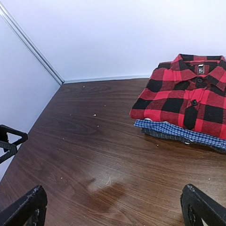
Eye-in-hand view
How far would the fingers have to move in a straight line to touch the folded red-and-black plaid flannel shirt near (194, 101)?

10.2 inches

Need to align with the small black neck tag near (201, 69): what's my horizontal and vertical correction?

8.5 inches right and 1.8 inches up

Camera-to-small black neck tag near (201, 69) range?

13.5 inches

